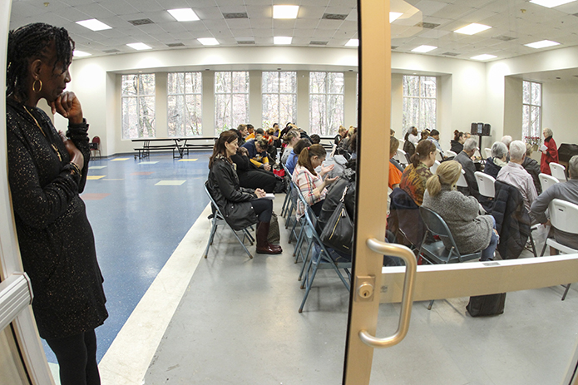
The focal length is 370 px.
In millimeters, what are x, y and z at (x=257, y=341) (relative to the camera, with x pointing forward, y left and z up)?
(2213, 187, -882)

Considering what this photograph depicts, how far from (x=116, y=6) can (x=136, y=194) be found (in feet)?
17.1

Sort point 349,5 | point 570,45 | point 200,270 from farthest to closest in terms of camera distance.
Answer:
point 349,5, point 200,270, point 570,45

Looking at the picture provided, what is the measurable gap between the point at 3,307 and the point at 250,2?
9469mm

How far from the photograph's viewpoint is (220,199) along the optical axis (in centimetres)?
346

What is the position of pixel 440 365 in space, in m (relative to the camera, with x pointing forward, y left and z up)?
(1.02, -0.41, -0.47)

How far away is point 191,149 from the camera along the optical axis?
16.1 metres

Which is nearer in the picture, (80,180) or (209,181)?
(80,180)

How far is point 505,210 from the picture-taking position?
1066 millimetres

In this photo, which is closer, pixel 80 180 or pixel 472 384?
pixel 472 384

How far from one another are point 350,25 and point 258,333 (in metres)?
10.3

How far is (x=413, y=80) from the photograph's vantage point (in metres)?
1.07

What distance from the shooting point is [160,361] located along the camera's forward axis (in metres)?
2.03

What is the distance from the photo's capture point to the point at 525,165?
40.4 inches

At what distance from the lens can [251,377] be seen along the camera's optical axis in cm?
190

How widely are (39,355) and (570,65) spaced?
5.38 ft

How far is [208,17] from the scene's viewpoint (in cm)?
1018

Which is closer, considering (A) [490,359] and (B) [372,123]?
(B) [372,123]

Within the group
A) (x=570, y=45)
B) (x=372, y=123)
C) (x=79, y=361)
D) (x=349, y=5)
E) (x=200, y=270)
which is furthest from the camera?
(x=349, y=5)

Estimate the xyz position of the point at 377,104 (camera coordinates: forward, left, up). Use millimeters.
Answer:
(822, -194, 194)

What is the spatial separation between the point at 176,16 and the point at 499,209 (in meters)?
10.7

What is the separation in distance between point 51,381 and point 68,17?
11.2 meters

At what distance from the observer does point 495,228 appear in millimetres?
1036
